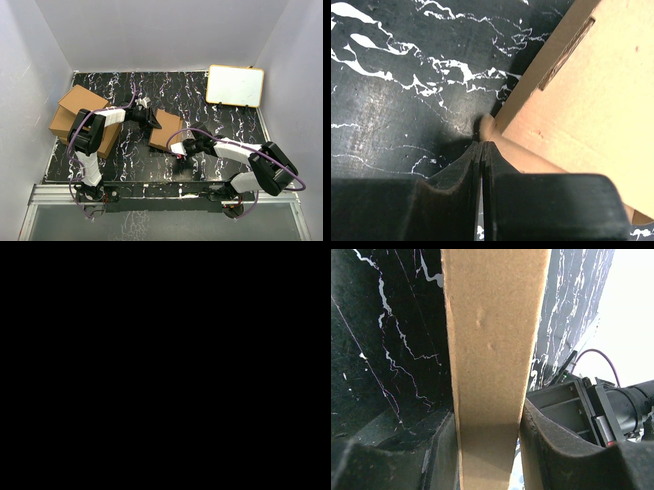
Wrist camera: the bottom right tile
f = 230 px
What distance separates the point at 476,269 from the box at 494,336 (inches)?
roughly 1 inch
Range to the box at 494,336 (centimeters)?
It's about 8 centimeters away.
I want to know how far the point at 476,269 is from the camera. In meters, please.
Maybe 0.07 meters.
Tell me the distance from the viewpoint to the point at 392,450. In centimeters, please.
6 centimeters.
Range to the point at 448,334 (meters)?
Maybe 0.08 meters.
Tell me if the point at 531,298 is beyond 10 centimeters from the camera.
No
